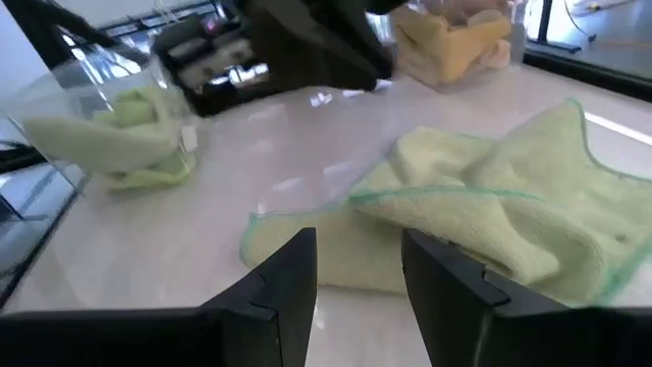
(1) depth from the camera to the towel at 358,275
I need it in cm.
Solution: 26.3 centimetres.
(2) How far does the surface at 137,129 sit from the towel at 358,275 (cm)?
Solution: 32.0 centimetres.
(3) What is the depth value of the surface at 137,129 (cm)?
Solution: 39.8 centimetres.
